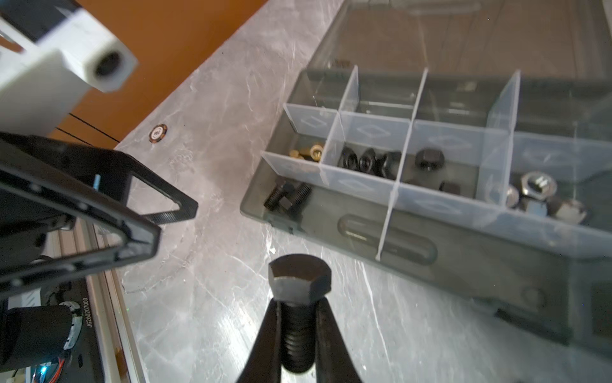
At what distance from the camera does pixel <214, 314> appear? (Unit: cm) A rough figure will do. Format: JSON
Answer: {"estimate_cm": 25}
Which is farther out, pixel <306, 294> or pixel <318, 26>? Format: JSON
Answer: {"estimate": "pixel <318, 26>"}
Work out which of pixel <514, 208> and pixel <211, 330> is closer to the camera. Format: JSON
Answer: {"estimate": "pixel <514, 208>"}
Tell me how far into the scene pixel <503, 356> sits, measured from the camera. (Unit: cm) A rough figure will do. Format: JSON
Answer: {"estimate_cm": 17}
